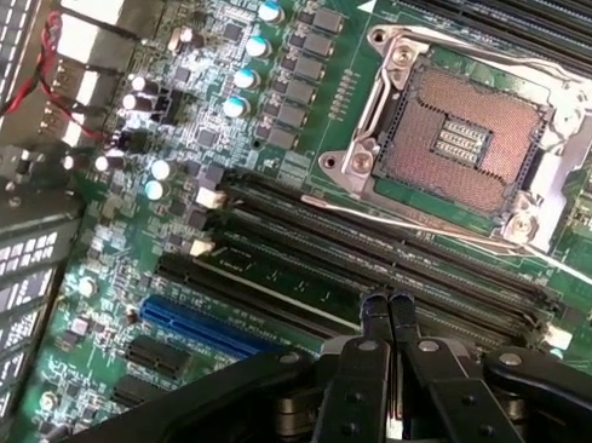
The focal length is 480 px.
Prompt: What gripper opening do I need for the empty processor socket at (470, 137)? Reply in plain English.
Response: Just about 58 millimeters.

Prompt: What's the z-distance of the empty processor socket at (470, 137) from the camera? Reply in plain English.
Response: Roughly 198 millimeters.

